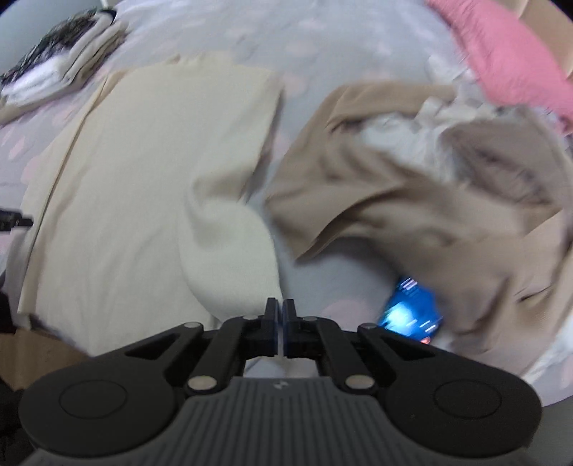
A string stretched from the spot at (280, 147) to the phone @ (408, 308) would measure 26.8 centimetres.
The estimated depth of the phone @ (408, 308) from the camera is 27.6 centimetres.
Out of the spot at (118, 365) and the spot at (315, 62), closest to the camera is the spot at (118, 365).
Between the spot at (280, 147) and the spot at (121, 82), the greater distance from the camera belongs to the spot at (121, 82).
